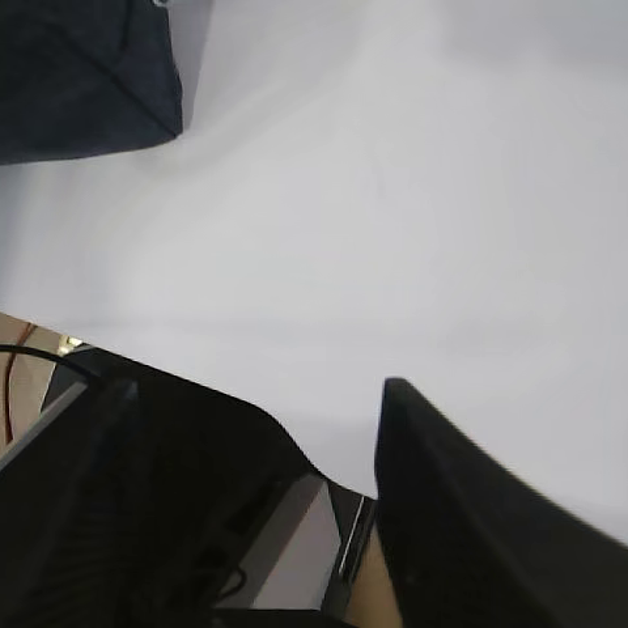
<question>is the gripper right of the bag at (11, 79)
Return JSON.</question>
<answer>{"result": true}</answer>
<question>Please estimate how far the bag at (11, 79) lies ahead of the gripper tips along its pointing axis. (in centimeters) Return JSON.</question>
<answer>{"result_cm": 18.6}</answer>
